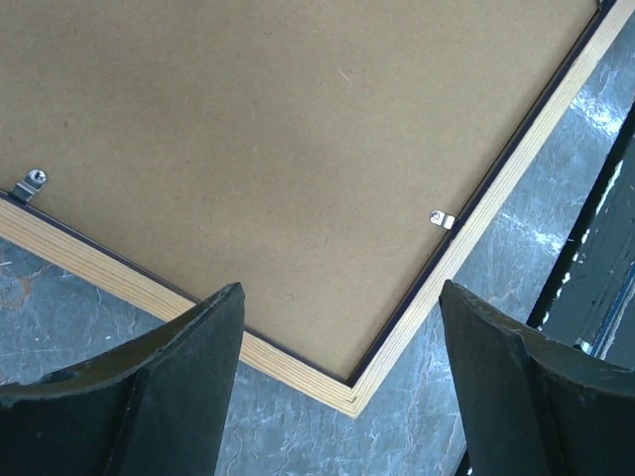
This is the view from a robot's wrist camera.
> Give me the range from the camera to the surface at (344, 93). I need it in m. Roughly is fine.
0.23 m
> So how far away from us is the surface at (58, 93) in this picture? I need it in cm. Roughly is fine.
20 cm
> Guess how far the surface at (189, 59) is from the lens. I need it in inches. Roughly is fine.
8 in
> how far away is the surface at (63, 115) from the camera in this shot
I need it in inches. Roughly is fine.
8 in
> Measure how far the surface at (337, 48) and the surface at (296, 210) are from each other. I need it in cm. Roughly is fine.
9 cm
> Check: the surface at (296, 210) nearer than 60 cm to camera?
Yep
